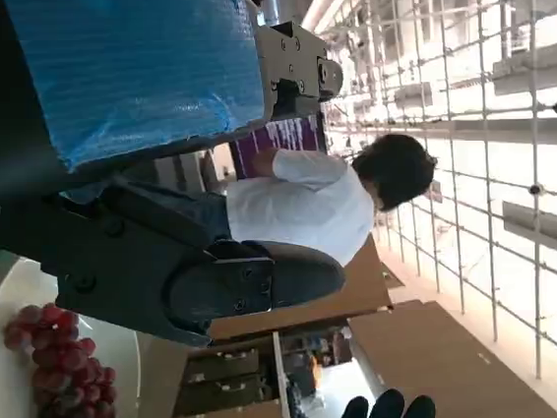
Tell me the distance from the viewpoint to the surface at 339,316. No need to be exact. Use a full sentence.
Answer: The distance between the lens and the surface at 339,316 is 408 cm.
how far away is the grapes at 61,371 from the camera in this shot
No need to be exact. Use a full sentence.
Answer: The camera sees the grapes at 61,371 at a depth of 31 cm.
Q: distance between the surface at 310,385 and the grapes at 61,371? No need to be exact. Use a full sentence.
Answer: Between the surface at 310,385 and the grapes at 61,371, the distance is 354 cm.
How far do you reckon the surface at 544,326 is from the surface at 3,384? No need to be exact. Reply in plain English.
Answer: Straight-line distance, the surface at 544,326 to the surface at 3,384: 363 cm.
